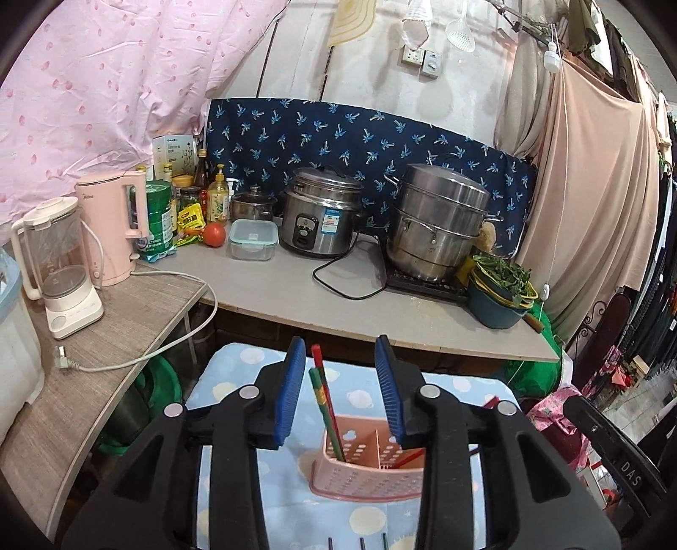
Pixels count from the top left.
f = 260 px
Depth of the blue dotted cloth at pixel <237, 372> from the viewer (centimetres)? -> 43.2cm
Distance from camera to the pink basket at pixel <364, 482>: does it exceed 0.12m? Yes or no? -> yes
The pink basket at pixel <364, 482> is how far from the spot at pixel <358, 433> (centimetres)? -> 6.3cm
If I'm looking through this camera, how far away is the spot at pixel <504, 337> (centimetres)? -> 64.5cm
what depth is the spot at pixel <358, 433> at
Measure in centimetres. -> 26.3cm
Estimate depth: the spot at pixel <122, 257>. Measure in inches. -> 17.3in
